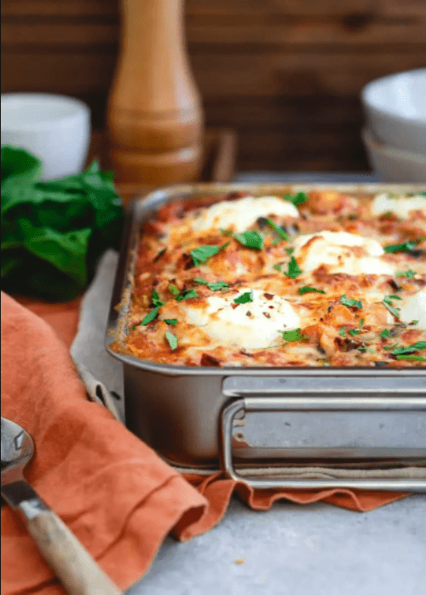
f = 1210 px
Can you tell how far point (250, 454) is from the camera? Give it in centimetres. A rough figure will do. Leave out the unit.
69
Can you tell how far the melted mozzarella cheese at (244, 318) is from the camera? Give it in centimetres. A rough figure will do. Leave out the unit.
73
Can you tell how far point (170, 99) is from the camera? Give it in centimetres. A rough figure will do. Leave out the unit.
103
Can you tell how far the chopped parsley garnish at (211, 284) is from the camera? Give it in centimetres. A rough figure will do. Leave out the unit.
79
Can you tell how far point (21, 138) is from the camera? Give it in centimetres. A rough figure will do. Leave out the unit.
96
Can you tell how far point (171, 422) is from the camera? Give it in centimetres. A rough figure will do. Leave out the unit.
68
